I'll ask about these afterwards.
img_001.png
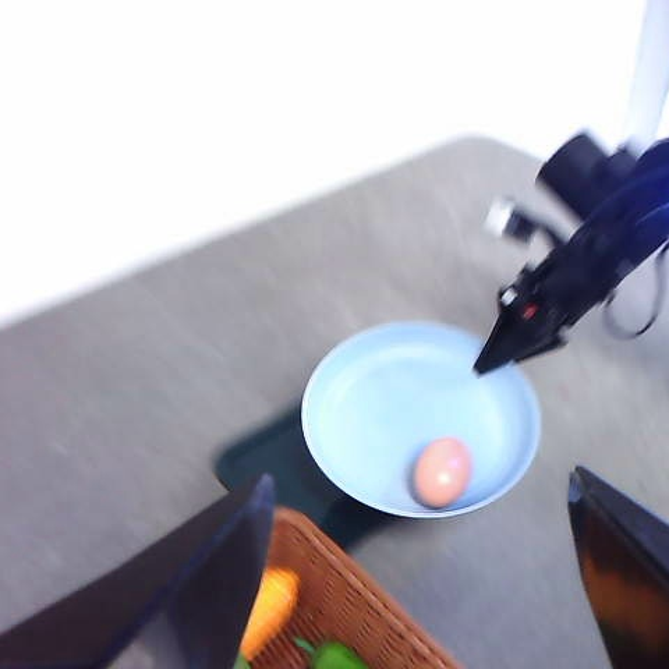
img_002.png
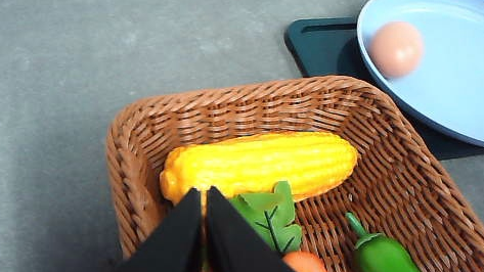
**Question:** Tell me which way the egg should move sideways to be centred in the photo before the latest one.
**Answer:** Left

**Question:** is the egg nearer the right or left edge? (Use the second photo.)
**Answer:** Right

